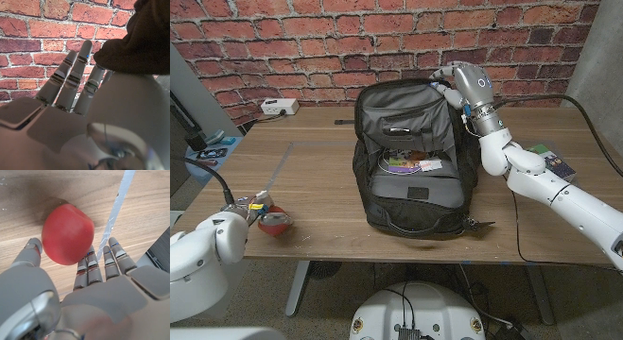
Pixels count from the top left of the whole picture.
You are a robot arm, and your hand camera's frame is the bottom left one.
- depth excess of the point at (23, 246) over the point at (4, 211): 5cm.
- 3D distance between the point at (149, 245) and the point at (4, 211): 42cm.
- the point at (9, 198) distance from lens: 13cm.
- estimated depth of the point at (63, 291): 45cm.
- the point at (110, 184)-the point at (149, 245) closer to camera: The point at (110, 184).
- depth to the point at (94, 203): 18cm.
- line length the point at (23, 246) to the point at (94, 203): 15cm.
- the point at (63, 291) to the point at (110, 184) dist: 39cm.
